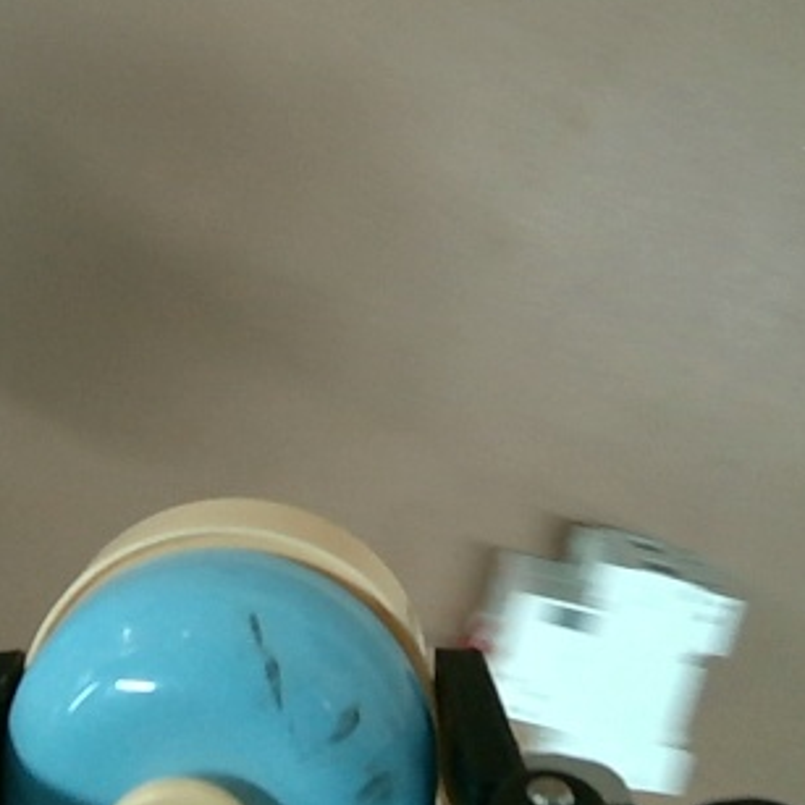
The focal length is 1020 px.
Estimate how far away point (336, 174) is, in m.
0.340
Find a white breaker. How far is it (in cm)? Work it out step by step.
Position in the image: (604, 648)
Opposite edges: (476, 608), (700, 684)
Size in the image = √((700 − 476)² + (684 − 608)²) = 237 px
Real size ≈ 7.7 cm
Distance from the camera = focal length × real size ÷ size in the image = 1020 × 7.7 ÷ 237 = 33.1 cm
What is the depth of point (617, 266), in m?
0.339
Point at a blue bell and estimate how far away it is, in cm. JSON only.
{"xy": [226, 725], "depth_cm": 12.1}
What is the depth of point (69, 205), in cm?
34.8
